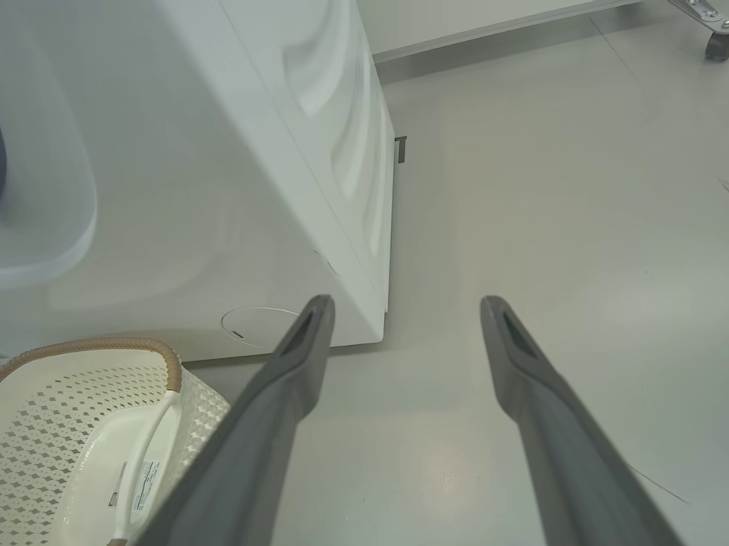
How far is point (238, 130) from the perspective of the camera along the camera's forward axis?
23.3 cm

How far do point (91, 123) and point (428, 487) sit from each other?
398mm

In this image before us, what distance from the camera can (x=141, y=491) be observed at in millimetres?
292

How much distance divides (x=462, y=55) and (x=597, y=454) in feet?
3.67

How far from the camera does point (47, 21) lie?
193 millimetres

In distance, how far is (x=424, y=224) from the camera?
24.23 inches

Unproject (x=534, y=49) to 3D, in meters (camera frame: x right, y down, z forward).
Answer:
(0.400, -0.530, 0.887)

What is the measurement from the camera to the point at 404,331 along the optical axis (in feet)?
1.60

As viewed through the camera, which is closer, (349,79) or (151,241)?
(151,241)

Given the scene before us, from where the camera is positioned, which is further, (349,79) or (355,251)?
(349,79)

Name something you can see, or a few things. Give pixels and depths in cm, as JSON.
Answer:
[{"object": "washing machine", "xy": [210, 190], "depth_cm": 27.0}]

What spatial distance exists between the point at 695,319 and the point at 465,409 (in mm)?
271

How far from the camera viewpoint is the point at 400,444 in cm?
39.1

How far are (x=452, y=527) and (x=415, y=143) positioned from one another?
685 mm

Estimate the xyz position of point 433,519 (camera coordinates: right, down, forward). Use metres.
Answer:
(0.065, 0.238, 0.333)

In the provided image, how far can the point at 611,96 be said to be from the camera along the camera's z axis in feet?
2.22

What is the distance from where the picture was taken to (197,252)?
0.32 meters

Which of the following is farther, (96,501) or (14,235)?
(96,501)
